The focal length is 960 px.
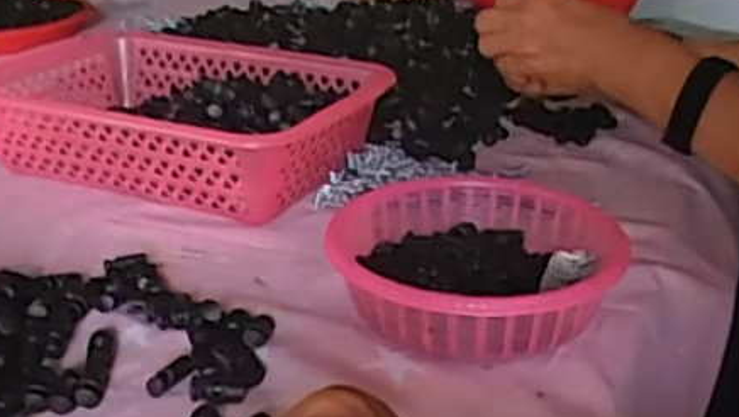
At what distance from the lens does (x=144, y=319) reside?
544 millimetres

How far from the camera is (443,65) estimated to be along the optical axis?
0.92 metres

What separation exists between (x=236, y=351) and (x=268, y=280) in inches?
3.57

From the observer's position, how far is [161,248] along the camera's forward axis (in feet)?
2.04

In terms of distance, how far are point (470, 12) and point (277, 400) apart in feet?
2.03

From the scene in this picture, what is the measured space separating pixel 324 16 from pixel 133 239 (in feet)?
1.36

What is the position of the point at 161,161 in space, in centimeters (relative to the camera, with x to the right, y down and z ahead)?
(-14.3, -3.2, 65.8)

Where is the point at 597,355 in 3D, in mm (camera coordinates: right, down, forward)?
(124, 80, 522)

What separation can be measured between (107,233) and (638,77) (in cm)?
40.3

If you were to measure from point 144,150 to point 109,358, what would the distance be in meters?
0.20

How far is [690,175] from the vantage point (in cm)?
74.3

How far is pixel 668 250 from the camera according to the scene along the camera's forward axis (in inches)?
24.73

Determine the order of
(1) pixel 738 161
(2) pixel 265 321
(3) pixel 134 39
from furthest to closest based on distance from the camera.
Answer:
(3) pixel 134 39 > (1) pixel 738 161 > (2) pixel 265 321

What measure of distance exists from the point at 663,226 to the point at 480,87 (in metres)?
0.29

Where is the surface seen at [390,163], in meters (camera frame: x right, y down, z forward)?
(0.016, -0.034, 0.729)

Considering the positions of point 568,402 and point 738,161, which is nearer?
point 568,402

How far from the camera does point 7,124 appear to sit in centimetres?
69.9

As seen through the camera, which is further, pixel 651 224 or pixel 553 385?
pixel 651 224

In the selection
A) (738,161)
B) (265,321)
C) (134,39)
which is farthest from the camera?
(134,39)

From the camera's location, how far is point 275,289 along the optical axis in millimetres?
582

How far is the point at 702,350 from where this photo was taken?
0.59m

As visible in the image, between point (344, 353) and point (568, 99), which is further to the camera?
point (568, 99)

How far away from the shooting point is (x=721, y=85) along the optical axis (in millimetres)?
658
